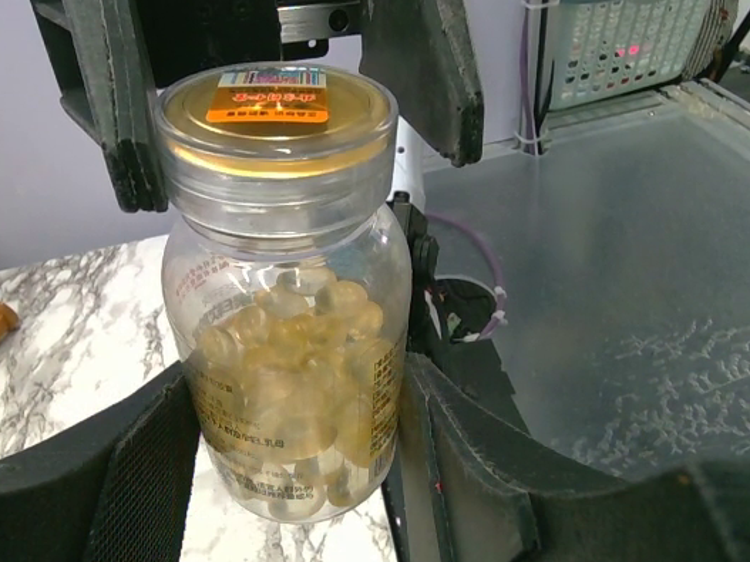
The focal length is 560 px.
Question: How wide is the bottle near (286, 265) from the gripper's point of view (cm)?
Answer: Around 4.8 centimetres

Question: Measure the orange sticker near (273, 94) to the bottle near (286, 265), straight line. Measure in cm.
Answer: Around 2.7 centimetres

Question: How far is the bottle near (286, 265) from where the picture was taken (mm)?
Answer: Around 92 millimetres

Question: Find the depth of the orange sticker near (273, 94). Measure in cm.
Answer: Around 8.9 centimetres

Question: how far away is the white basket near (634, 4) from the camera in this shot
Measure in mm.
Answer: Around 707 millimetres

